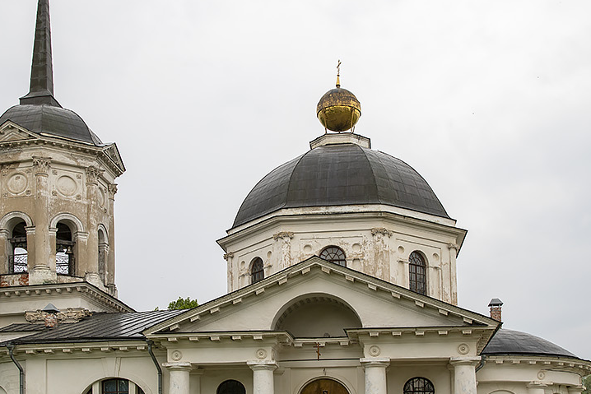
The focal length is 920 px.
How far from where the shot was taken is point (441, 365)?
26866mm

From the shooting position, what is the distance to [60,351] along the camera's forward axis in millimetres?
27270

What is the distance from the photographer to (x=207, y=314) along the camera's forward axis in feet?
85.8

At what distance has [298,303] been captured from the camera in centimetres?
2715

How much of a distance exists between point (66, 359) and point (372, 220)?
10714mm

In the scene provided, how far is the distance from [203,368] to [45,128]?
1202cm

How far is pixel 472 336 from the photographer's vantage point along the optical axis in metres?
25.2

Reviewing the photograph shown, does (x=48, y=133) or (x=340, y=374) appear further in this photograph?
(x=48, y=133)

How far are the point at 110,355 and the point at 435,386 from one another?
31.7 ft

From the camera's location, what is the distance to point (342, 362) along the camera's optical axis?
26.9 metres

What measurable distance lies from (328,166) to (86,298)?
31.9ft

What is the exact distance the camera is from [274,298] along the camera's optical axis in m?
26.1

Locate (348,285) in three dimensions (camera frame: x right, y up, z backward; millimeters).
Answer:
(1489, -2478, -25871)

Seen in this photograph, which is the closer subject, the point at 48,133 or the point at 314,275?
the point at 314,275

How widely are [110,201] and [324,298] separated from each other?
480 inches

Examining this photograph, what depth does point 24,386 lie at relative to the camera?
90.0 ft

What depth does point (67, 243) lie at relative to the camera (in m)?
33.9

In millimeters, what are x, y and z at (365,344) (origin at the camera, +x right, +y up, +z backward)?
(1943, -4073, -25404)

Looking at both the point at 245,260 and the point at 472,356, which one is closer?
the point at 472,356

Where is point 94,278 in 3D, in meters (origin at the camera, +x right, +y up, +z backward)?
(-7.26, -2.95, -33.18)

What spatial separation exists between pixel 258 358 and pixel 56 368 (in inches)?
251
